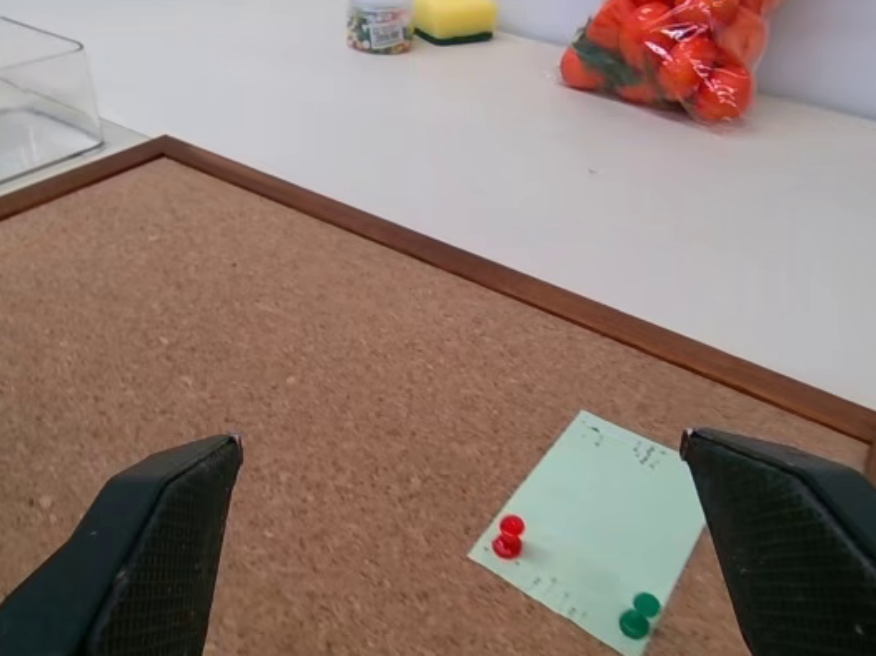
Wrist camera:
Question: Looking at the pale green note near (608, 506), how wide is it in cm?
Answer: 4.8 cm

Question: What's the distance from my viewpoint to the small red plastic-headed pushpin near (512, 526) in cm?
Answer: 17.2 cm

